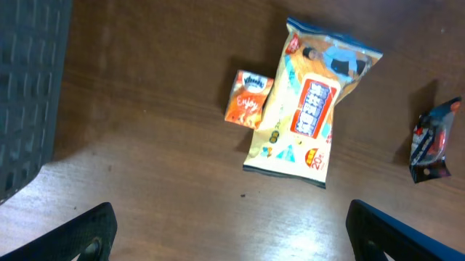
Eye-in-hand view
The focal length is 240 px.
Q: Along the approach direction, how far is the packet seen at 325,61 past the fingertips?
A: roughly 24.6 cm
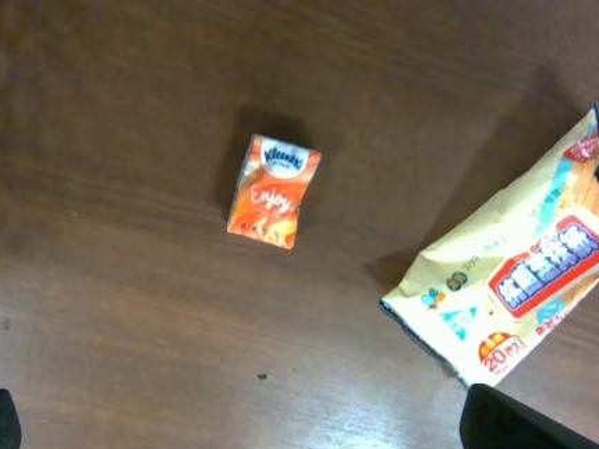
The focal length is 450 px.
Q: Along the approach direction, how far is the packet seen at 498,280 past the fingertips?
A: roughly 23.9 cm
